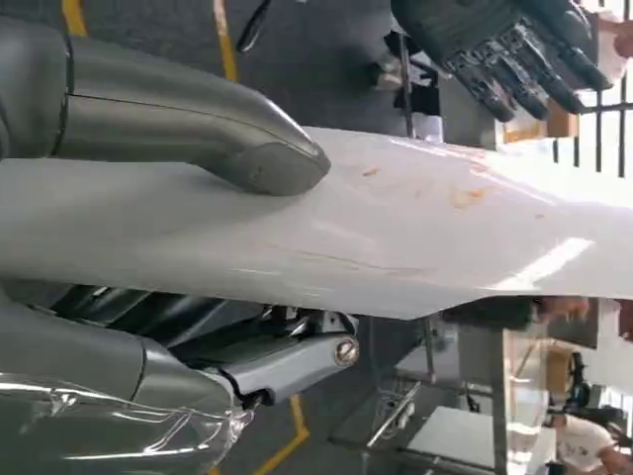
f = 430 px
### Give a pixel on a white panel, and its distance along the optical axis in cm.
413,238, 11cm

